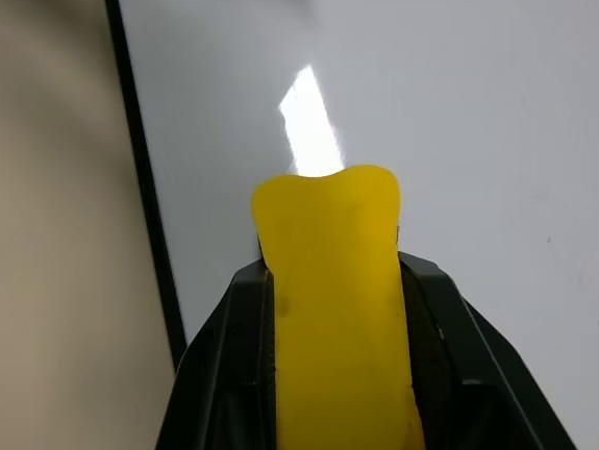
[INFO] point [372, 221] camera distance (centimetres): 9.0
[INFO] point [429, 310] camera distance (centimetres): 7.0
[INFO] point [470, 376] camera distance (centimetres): 6.0
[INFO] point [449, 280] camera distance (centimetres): 7.9
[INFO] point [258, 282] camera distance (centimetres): 8.2
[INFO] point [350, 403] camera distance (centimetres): 7.1
